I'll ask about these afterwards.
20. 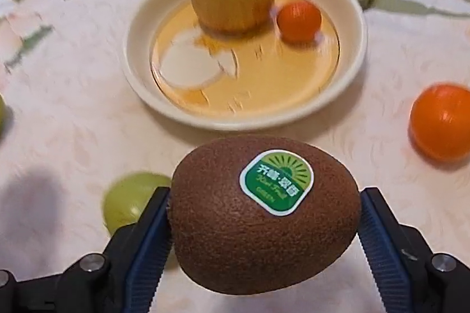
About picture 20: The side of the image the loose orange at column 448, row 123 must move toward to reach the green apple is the left.
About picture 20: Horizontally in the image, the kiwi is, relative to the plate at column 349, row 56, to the left.
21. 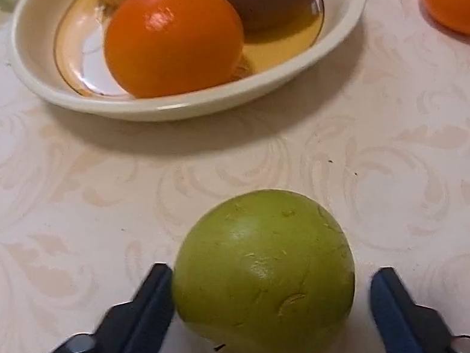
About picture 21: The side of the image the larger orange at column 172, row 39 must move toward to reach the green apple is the right.
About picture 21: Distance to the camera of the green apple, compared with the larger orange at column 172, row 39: closer.
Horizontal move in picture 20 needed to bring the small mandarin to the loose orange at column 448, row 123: right.
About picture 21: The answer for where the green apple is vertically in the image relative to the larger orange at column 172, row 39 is down.
